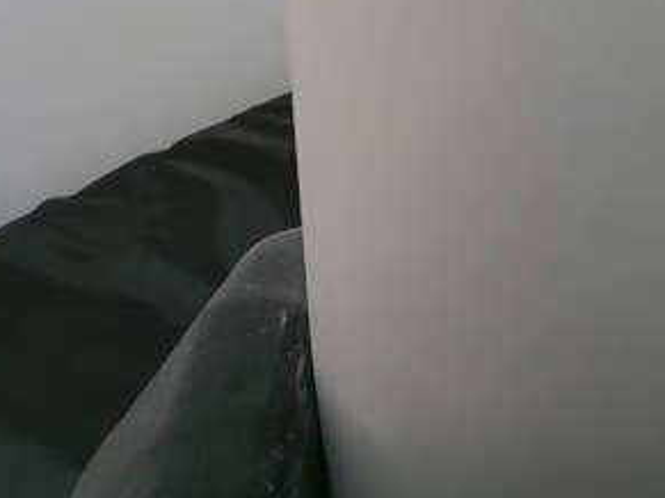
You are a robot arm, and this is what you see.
- how far away is the leg near (574, 167) from the camera in this shot
Measure in mm. A rough figure will do. Format: JSON
- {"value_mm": 52}
- how far away is the spot at pixel (371, 140) from the camera in this shot
Measure in mm. A rough figure will do. Format: JSON
- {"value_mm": 56}
- how far away is the spot at pixel (346, 471) from the camera in this shot
Measure in mm. A rough figure will do. Format: JSON
- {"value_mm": 69}
